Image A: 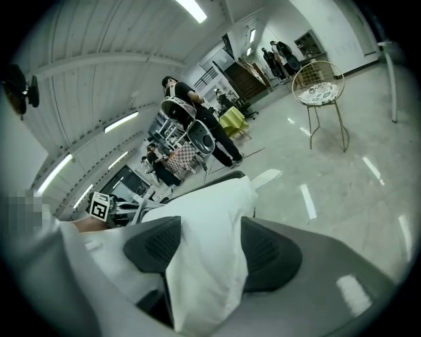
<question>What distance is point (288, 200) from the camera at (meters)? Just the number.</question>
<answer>0.69</answer>
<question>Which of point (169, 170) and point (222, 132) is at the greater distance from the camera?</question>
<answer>point (169, 170)</answer>
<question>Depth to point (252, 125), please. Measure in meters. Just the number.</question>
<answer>2.33</answer>
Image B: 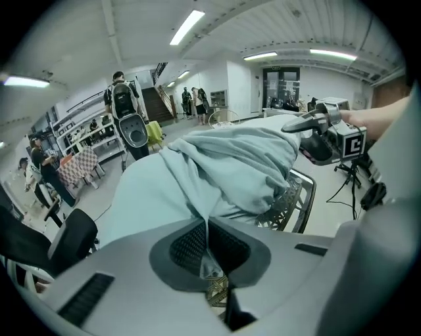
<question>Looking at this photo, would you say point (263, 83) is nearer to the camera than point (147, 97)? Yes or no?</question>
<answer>yes</answer>
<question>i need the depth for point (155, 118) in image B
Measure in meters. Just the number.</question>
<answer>4.78</answer>
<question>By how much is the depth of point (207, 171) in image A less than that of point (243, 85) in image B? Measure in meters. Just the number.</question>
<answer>0.98</answer>
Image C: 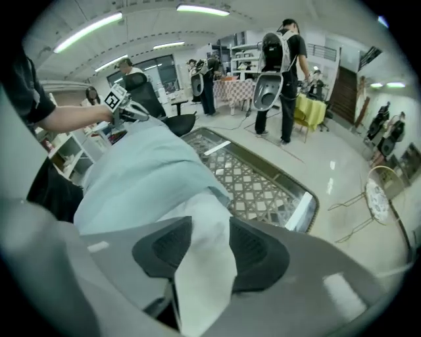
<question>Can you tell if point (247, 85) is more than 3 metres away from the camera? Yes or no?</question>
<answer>no</answer>
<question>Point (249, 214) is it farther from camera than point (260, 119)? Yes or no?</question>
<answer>no</answer>
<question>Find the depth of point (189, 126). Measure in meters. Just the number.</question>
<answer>1.03</answer>
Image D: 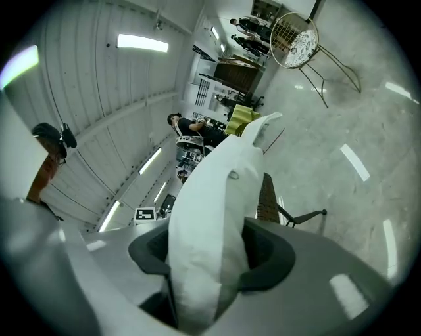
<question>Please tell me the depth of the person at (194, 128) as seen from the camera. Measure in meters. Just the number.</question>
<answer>1.30</answer>
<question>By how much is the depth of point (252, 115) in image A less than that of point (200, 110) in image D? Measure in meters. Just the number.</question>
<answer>0.58</answer>
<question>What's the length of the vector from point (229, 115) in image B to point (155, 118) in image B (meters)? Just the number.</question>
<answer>3.96</answer>
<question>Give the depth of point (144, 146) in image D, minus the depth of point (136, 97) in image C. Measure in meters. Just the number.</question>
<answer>2.05</answer>
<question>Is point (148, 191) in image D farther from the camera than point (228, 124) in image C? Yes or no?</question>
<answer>yes</answer>
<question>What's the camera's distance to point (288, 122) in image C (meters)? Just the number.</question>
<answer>1.11</answer>
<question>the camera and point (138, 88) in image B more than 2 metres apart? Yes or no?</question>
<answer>yes</answer>
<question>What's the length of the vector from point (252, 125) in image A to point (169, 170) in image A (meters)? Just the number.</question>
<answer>2.72</answer>
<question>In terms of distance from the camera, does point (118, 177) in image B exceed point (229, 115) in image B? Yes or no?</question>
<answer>no</answer>
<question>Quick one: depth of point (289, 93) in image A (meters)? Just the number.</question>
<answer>2.06</answer>
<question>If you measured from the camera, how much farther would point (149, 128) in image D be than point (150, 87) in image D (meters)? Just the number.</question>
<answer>0.81</answer>
